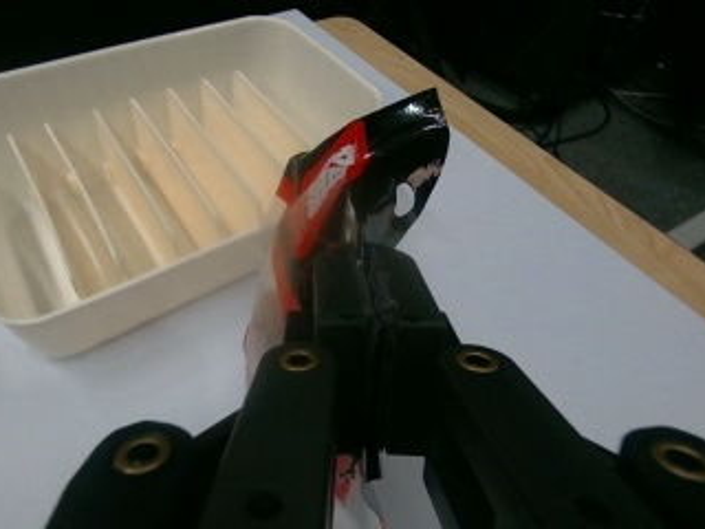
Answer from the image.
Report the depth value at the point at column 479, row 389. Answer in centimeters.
Approx. 6.8 centimeters
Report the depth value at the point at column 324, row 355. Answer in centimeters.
Approx. 7.4 centimeters
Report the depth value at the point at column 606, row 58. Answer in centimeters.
Approx. 157.1 centimeters
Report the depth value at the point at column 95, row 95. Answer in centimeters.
Approx. 28.7 centimeters
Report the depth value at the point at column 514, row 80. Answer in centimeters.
Approx. 148.5 centimeters
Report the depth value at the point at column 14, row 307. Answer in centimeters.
Approx. 24.7 centimeters
